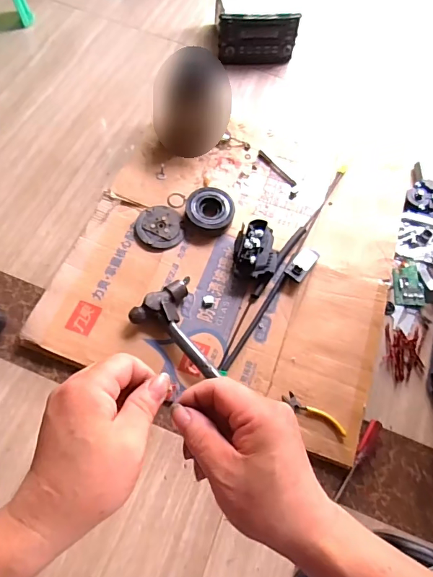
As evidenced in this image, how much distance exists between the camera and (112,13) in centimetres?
125.6

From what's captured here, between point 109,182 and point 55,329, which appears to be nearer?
point 55,329

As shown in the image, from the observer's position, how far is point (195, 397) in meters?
0.292

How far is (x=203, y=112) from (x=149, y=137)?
0.195 meters

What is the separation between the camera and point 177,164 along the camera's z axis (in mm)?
984

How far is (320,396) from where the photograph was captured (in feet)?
2.459

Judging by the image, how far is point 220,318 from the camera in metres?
0.818

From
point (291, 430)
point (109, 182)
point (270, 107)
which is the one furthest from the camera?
point (270, 107)

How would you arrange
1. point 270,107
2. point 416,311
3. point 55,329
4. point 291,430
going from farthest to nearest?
point 270,107
point 416,311
point 55,329
point 291,430

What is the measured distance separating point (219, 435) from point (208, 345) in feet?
1.679

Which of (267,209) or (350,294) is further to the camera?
(267,209)

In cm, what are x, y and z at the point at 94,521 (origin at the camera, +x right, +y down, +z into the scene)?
(-7.0, 13.3, 23.8)

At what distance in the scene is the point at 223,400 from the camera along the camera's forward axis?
279mm

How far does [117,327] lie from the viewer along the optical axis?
78.8cm

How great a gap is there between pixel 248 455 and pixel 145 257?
0.644 metres

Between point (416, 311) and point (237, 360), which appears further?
point (416, 311)

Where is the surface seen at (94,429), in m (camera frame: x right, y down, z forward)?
(-0.072, 0.083, 0.247)

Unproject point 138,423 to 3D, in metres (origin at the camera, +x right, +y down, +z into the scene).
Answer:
(-0.051, 0.088, 0.270)

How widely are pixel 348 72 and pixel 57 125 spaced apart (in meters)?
0.817

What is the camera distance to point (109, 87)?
3.675ft

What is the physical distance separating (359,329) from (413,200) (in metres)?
0.367

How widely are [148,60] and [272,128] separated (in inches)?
16.85

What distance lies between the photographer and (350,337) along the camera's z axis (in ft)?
2.628
